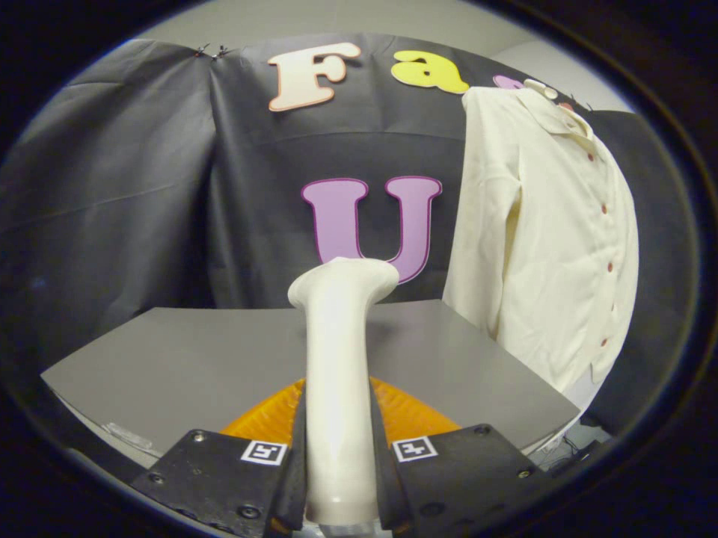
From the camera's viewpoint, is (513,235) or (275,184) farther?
(275,184)

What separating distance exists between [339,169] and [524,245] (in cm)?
42.8

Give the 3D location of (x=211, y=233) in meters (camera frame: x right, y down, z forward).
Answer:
(-0.321, -0.093, 0.464)

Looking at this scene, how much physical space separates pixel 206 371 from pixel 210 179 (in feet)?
1.521

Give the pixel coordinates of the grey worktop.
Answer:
(186, 366)

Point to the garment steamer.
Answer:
(337, 373)

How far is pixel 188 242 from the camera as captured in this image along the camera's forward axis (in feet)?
1.329

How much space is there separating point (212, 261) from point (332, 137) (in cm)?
42.4

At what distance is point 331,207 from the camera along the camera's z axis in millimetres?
529

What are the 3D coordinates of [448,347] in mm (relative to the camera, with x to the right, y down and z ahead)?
(94, 92, 231)

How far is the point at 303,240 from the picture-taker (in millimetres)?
546

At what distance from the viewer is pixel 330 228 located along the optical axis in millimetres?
541

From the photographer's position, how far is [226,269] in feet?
1.603

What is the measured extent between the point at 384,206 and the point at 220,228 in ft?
1.212

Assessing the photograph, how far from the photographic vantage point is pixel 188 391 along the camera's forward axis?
0.149m

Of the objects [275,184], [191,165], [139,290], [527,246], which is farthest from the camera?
[275,184]

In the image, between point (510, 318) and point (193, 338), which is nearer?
point (510, 318)

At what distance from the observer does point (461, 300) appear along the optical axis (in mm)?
313

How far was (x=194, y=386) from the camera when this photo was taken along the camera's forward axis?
15.8 centimetres
